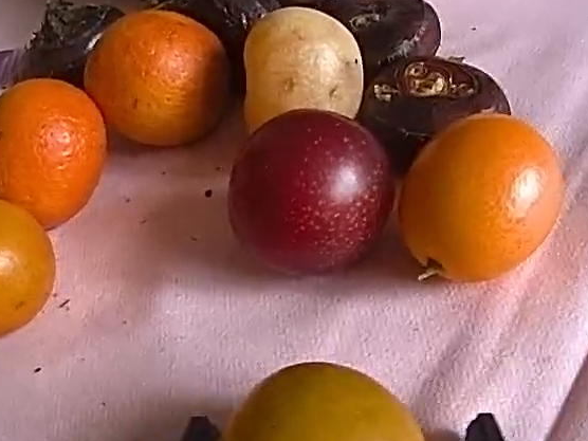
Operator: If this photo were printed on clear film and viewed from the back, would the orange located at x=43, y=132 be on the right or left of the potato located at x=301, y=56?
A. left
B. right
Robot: B.
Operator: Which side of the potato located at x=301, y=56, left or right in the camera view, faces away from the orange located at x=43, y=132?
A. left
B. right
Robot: B.
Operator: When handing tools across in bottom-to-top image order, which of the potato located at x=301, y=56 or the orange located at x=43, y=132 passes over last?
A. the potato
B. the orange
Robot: A.
